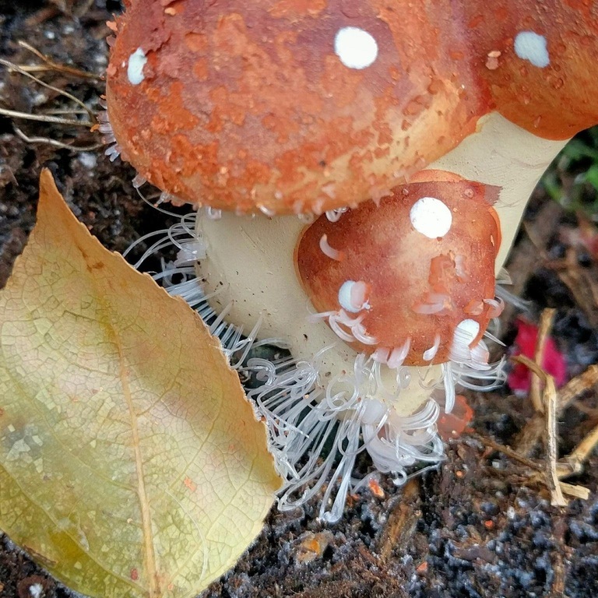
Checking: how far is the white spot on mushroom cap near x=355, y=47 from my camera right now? The white spot on mushroom cap near x=355, y=47 sits about 5.0 inches away.
